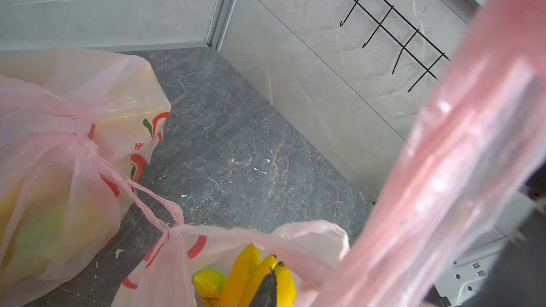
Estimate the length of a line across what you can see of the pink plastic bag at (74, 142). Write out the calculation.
Actual size ≈ 22.4 cm
Edge pixels: (74, 49), (74, 275)
Apparent size = 275 - 49 = 226 px
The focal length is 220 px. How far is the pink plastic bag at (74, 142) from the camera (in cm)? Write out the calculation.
Depth = focal length · actual size / apparent size = 220 · 22.4 / 226 = 21.8 cm
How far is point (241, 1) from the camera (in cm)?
66.3
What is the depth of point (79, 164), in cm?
21.0
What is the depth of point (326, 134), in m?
0.719
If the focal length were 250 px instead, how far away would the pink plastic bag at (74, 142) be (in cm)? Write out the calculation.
Depth = focal length · actual size / apparent size = 250 · 22.4 / 226 = 24.8 cm
